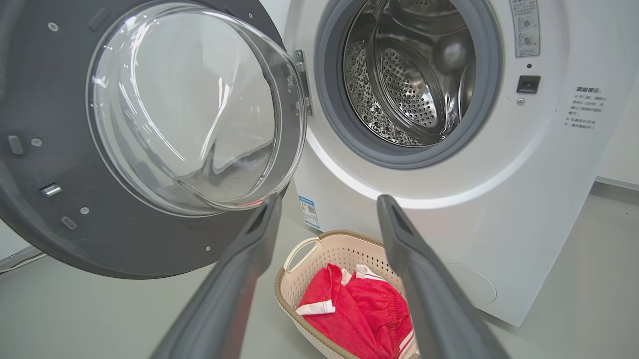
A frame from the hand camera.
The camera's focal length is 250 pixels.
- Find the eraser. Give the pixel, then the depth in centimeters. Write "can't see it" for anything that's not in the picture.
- can't see it
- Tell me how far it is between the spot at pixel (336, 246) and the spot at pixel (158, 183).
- My estimate is 39.5 centimetres.
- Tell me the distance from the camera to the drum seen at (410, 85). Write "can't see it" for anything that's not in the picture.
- Depth: 70.1 centimetres.
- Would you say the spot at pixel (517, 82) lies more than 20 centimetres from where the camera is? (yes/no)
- yes
